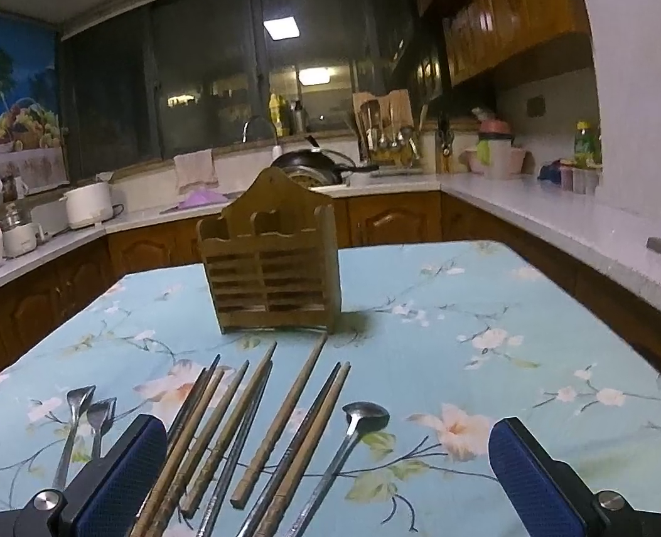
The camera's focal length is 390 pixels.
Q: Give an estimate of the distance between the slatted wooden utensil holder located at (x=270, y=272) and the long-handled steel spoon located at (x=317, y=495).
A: about 9.7in
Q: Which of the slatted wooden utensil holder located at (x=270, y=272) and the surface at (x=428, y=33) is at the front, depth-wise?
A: the slatted wooden utensil holder located at (x=270, y=272)
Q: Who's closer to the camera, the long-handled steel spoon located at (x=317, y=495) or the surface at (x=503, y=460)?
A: the surface at (x=503, y=460)
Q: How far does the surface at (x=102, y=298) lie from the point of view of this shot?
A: about 24.5in
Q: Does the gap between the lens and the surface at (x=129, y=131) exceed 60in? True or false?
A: true
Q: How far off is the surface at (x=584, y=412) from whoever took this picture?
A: about 8.9in
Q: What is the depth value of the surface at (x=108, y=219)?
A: about 70.6in
